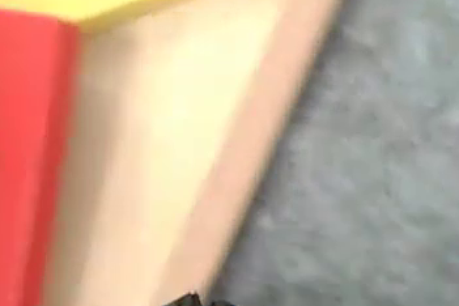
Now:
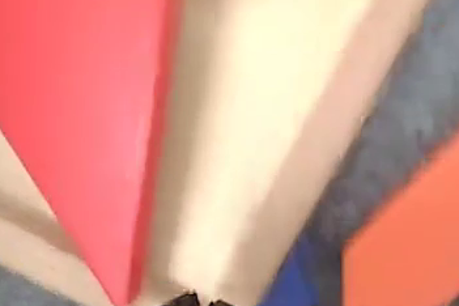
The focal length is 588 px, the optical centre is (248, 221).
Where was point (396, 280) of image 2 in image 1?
out of view
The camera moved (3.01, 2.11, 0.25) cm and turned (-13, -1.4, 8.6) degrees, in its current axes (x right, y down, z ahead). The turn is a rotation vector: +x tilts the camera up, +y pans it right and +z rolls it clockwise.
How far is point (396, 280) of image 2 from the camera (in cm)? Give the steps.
Match in image 1: out of view, so can't triangulate
Depth ≈ 13.6 cm
